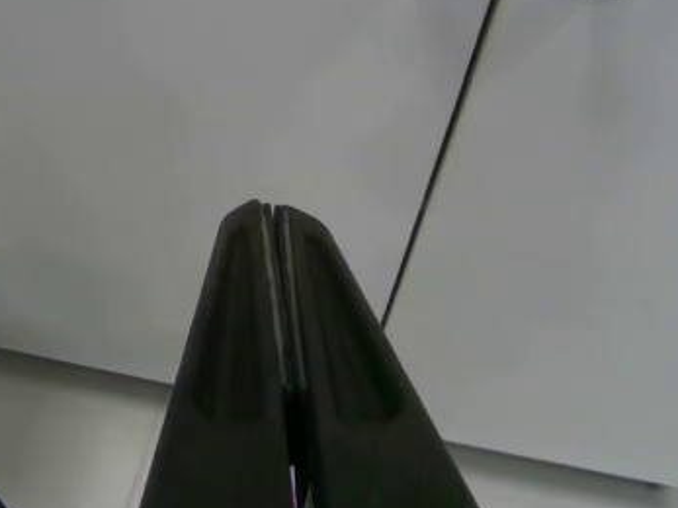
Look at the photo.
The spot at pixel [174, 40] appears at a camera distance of 0.36 m.
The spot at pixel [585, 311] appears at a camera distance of 0.53 m.
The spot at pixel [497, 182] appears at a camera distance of 0.43 m.
